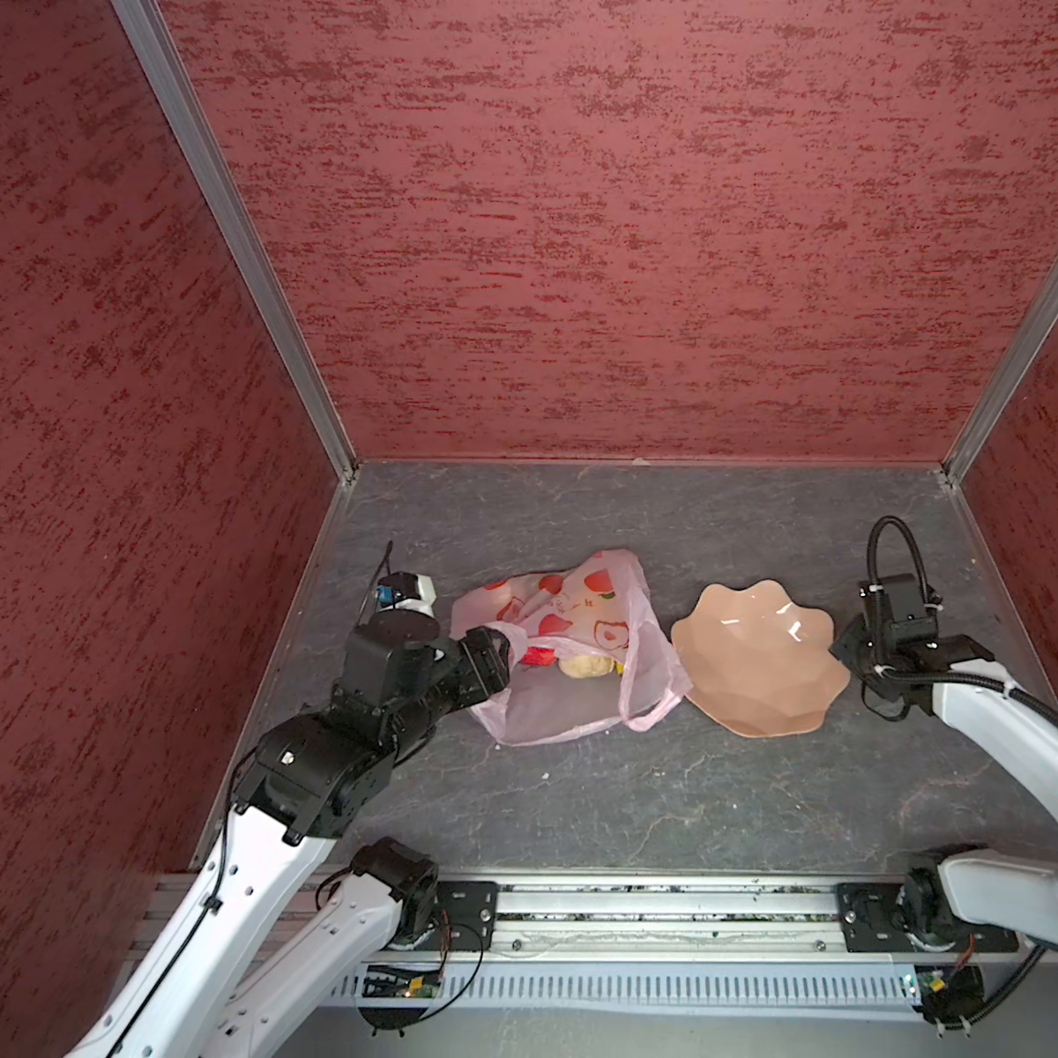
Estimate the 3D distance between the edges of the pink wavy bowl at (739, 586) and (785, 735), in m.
0.227
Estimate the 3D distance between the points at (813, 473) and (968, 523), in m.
0.309
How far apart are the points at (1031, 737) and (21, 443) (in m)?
0.925
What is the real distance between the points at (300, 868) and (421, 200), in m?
0.819
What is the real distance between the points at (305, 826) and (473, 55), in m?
0.819
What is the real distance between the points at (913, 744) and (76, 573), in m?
1.034
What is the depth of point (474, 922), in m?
0.743
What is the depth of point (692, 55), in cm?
74.7
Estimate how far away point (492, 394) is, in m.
1.151
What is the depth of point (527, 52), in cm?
74.5
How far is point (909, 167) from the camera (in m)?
0.846
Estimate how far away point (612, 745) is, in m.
0.892
